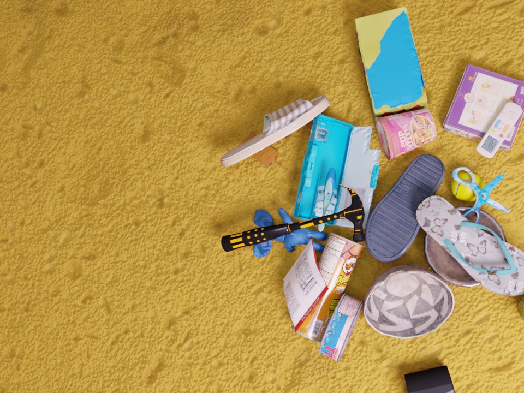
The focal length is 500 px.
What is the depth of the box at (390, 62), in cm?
109.0
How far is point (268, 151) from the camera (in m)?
1.125
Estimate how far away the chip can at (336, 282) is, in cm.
105.1
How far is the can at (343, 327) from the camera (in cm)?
100.9
